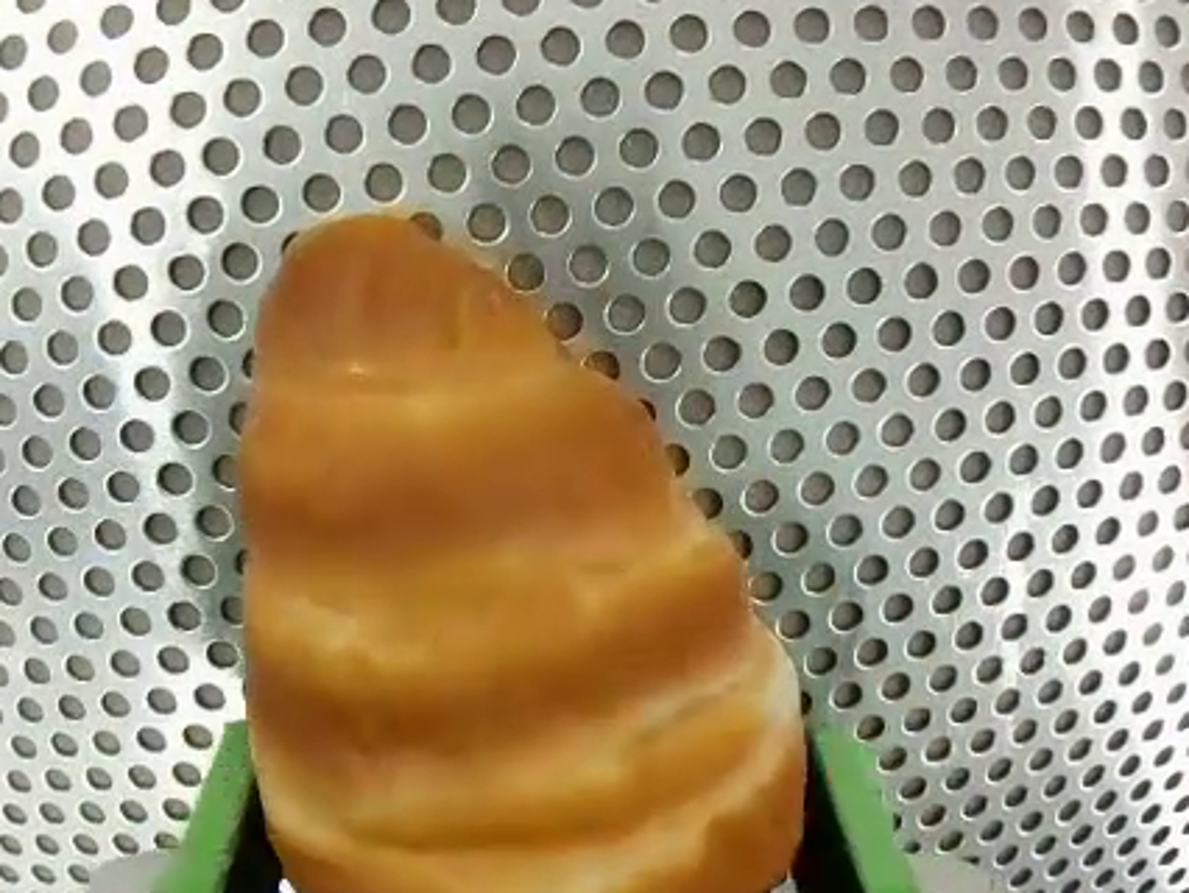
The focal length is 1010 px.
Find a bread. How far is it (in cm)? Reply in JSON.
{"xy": [520, 693], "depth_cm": 10.2}
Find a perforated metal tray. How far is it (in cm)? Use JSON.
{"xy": [916, 132], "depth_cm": 12.3}
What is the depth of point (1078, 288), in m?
0.130
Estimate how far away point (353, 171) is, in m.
0.123
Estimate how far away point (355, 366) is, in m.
0.104
